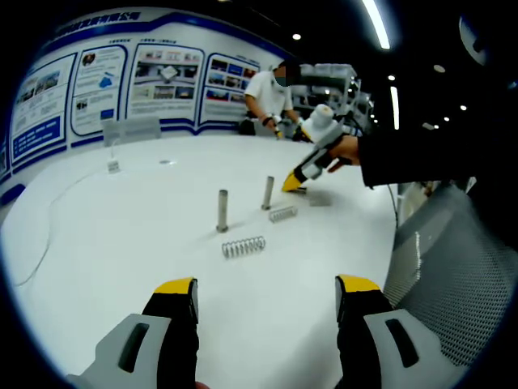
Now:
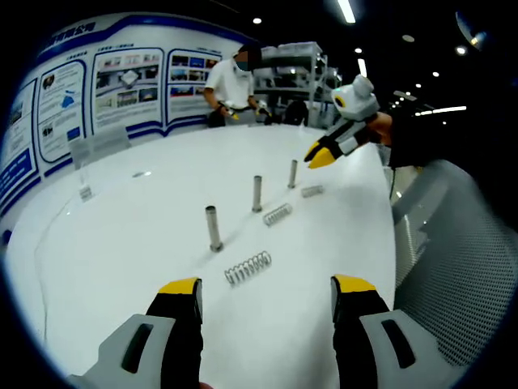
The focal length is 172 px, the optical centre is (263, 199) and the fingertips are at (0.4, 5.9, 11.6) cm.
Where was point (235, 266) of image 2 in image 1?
[232, 241]
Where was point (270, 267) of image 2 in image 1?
[265, 252]
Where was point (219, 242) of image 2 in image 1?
[225, 225]
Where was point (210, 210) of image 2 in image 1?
[223, 193]
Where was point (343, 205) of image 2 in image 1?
[346, 216]
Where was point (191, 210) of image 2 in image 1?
[206, 197]
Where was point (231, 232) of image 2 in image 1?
[238, 221]
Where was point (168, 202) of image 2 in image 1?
[187, 187]
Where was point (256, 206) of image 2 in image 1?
[265, 204]
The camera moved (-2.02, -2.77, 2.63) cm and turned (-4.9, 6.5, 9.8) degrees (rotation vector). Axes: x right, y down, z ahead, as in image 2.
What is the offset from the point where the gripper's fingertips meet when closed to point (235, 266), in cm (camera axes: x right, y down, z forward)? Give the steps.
Same point in image 1: (232, 241)
Lens distortion: too large to triangulate
Depth ≈ 17.0 cm
Right of the camera ≈ -3.0 cm
Down from the camera ≈ 7.0 cm
From the fingertips = (right, down, depth) - fingertips = (-3.0, 7.0, 17.0) - (0.4, 5.9, 11.6) = (-3.4, 1.1, 5.4) cm
Is that point where the fingertips would close? no
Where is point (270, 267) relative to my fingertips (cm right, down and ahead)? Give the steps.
Same point in image 1: (265, 252)
Lens distortion: small
With the camera's turn undone = (265, 252) rotated by (4.9, -6.5, -9.8) degrees = (253, 237)
Disparity in y = 237 - 267 = -30 px
Pixels from centre = 237 - 199 = 38 px
Depth = (focal length · move down - pixels from centre · move ahead) / disparity = (172 · (-2.77) - 38 · 2.63) / (-30) = (-476.44 - 99.94) / (-30) = -576.38 / (-30) = 19.2 cm
Right of the camera ≈ 0.8 cm
Down from the camera ≈ 8.0 cm
From the fingertips = (right, down, depth) - fingertips = (0.8, 8.0, 19.2) - (0.4, 5.9, 11.6) = (0.4, 2.1, 7.6) cm
Is that point where the fingertips would close? no
